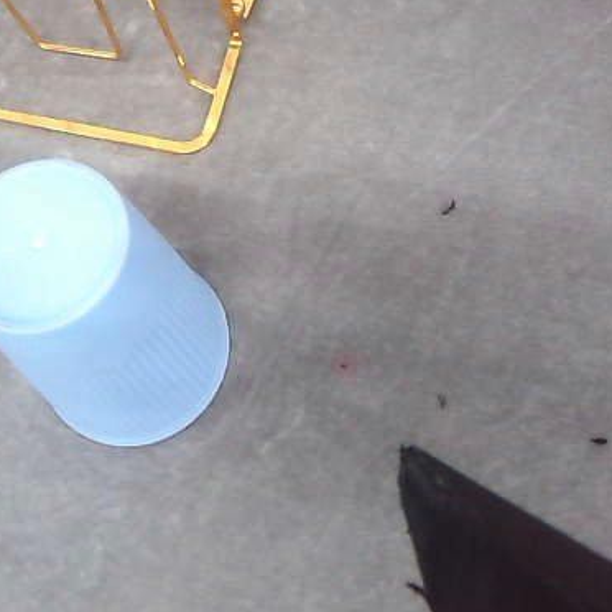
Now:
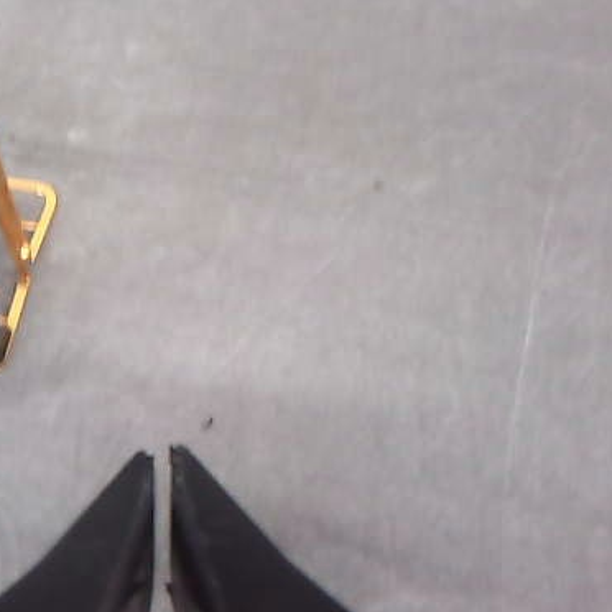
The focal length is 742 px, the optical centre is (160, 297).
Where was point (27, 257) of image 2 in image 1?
[239, 13]
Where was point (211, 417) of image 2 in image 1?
[453, 199]
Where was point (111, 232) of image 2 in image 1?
out of view
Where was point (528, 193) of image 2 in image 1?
out of view
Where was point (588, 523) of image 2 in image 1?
out of view
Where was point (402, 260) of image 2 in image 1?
out of view
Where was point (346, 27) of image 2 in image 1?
out of view
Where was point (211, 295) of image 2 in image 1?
[461, 55]
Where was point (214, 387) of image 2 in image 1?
[459, 166]
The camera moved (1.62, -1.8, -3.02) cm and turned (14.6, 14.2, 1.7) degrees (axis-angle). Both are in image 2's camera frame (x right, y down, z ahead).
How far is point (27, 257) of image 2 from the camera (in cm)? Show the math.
Same point in image 1: (239, 13)
Lens distortion: small
Without the rotation = (239, 13) rotated by (-14.6, -14.2, -1.7) degrees = (49, 215)
Disparity in y = 215 - 257 = -42 px
Pixels from centre = 215 - 297 = -82 px
Depth = (focal length * move down - pixels from centre * move ahead) / disparity = (742 * (-1.8) - (-82) * (-3.02)) / (-42) = (-1335.6 - 247.64) / (-42) = -1583.24 / (-42) = 37.7 cm
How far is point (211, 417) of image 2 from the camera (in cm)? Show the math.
Same point in image 1: (453, 199)
Lens distortion: small
Without the rotation = (453, 199) rotated by (-14.6, -14.2, -1.7) degrees = (254, 385)
Disparity in x = 254 - 211 = 43 px
Pixels from centre = 254 - 160 = 94 px
Depth = (focal length * move right - pixels from centre * move ahead) / disparity = (742 * 1.62 - 94 * (-3.02)) / 43 = (1202.04 - (-283.88)) / 43 = 1485.92 / 43 = 34.6 cm
